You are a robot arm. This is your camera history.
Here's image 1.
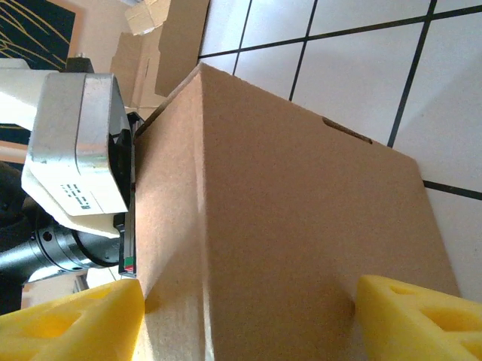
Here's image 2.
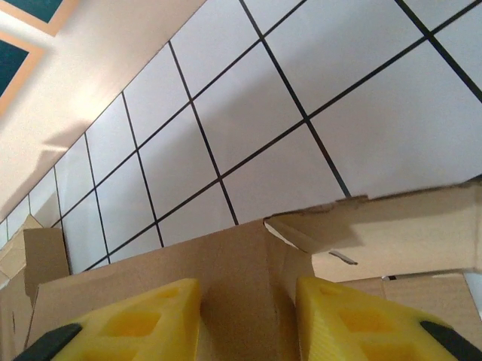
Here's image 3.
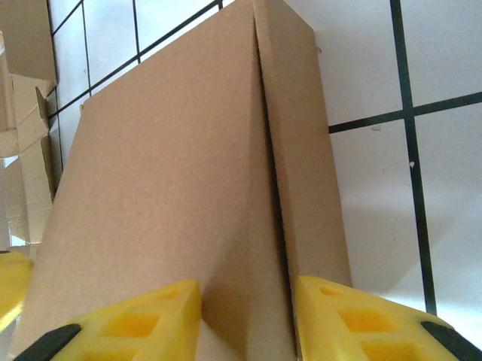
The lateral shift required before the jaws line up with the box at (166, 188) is 0.032m left.
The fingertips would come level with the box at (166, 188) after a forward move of 0.037m.
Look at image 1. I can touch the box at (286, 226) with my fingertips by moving 0.012m right, 0.021m up and 0.007m forward.
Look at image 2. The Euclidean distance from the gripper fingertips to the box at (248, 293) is 0.012m.
